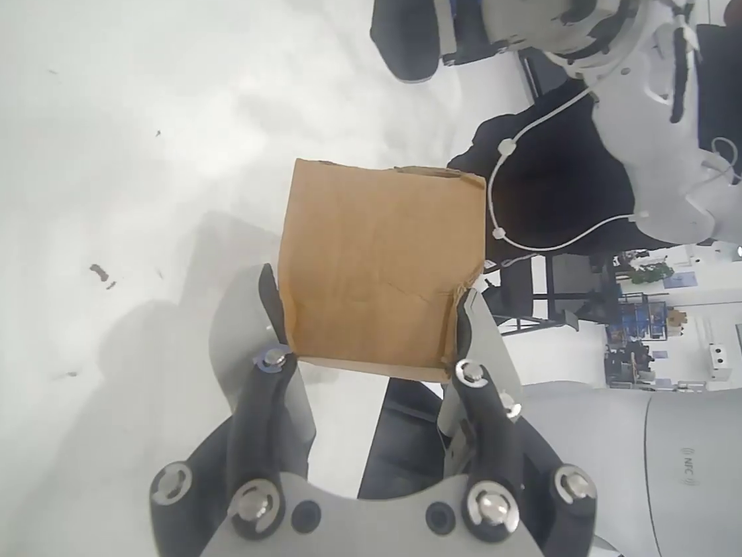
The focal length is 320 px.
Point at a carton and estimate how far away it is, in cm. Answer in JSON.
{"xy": [382, 239], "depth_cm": 12.9}
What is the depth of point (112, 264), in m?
0.137
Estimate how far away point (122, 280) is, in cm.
13.9
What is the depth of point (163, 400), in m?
0.147
